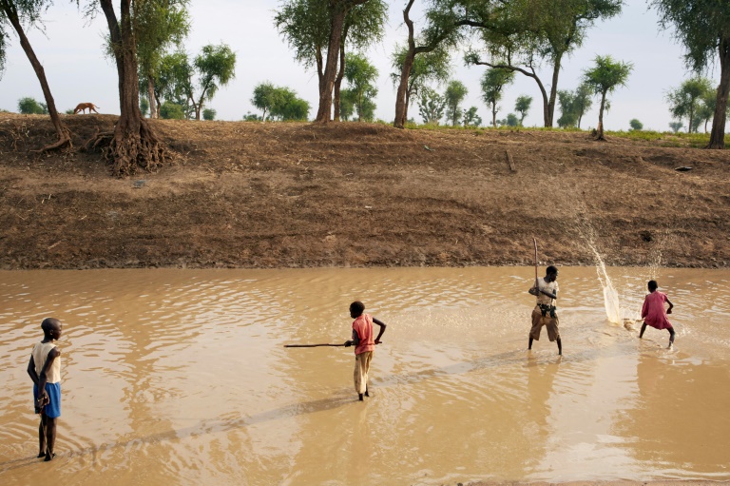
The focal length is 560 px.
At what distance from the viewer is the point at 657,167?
816 inches

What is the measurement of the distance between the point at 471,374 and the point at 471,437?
1.92 metres

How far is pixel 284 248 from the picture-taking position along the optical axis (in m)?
16.1

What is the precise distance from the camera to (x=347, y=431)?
6387 mm

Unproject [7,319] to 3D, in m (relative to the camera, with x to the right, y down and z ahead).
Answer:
(-6.68, 1.42, 10.48)

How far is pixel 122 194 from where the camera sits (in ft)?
58.1

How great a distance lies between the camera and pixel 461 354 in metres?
8.96

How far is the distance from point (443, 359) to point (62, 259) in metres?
11.5

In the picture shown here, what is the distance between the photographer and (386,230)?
55.7 feet

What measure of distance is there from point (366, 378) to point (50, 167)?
16469mm

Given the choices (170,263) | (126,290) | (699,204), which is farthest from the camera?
(699,204)

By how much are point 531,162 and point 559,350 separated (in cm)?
1339

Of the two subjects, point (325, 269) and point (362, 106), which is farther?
point (362, 106)

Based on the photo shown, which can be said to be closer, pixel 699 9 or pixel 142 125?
pixel 142 125

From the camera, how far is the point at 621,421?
21.6ft

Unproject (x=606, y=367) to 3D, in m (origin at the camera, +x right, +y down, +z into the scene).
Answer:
(3.61, 1.86, 8.39)

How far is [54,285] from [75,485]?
9.18 m

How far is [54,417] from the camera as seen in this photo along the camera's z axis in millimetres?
5691

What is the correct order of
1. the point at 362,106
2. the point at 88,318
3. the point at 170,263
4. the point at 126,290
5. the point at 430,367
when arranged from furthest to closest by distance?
the point at 362,106, the point at 170,263, the point at 126,290, the point at 88,318, the point at 430,367

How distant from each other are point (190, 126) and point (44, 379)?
741 inches

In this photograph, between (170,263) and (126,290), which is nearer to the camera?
(126,290)

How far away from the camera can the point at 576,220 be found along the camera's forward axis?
1786cm

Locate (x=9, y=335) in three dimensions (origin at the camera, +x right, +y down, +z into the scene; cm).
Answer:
(-605, 157, 958)
